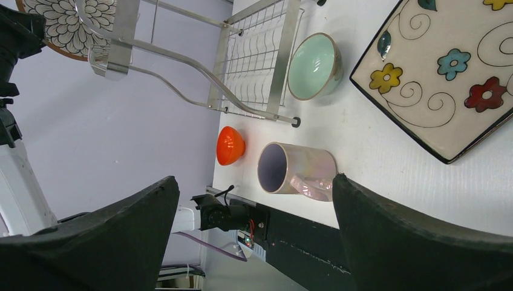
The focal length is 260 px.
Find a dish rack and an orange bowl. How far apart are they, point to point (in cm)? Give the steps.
Dish rack: pixel (259, 31), depth ≈ 76.2 cm
Orange bowl: pixel (230, 150), depth ≈ 74.7 cm
Offset across the image ≈ 35.5 cm
Depth offset = 76.2 − 74.7 = 1.5 cm
Total distance = √(offset across the image² + depth offset²) = √(35.5² + 1.5²) = 35.5 cm
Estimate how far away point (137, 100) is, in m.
0.84
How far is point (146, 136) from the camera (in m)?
0.86
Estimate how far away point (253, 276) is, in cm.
65.1
